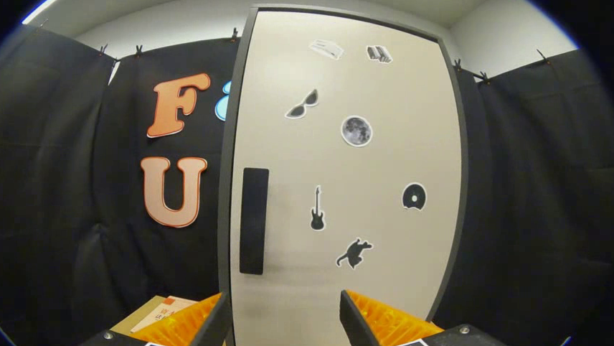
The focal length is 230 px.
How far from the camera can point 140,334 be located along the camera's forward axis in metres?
0.062

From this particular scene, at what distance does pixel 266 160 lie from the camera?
286 mm

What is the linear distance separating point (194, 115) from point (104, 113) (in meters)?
0.536

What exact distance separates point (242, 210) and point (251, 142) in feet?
0.320

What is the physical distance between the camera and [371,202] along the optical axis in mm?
296

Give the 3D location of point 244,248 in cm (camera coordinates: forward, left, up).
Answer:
(25.7, 7.3, -10.2)

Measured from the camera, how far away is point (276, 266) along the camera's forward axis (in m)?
0.281

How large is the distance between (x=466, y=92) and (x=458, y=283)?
106.9 centimetres

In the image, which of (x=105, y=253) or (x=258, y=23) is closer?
(x=258, y=23)

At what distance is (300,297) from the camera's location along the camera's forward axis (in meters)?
0.283

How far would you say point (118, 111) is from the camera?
0.789m

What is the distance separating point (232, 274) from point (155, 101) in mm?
910

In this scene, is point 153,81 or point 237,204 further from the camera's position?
point 153,81

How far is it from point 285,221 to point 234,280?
0.120 m

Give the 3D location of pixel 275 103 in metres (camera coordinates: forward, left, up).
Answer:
(0.291, 0.038, 0.105)

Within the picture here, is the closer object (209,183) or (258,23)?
(258,23)

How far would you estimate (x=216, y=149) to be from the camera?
2.608 feet

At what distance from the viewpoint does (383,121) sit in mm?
303

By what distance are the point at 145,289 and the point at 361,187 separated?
1.090m

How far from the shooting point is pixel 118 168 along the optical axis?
78.3 cm

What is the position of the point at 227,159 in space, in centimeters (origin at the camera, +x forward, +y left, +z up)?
(28.3, 9.9, 2.2)
